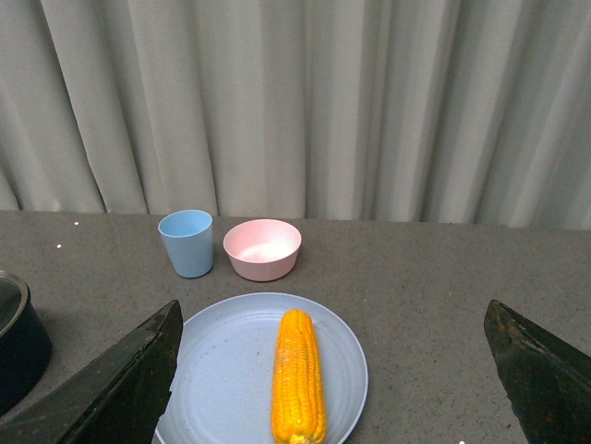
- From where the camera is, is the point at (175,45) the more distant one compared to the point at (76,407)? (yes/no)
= yes
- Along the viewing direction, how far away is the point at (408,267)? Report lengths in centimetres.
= 57.5
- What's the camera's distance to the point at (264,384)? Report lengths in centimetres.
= 39.2
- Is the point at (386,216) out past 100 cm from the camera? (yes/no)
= no
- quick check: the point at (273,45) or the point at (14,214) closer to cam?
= point at (273,45)
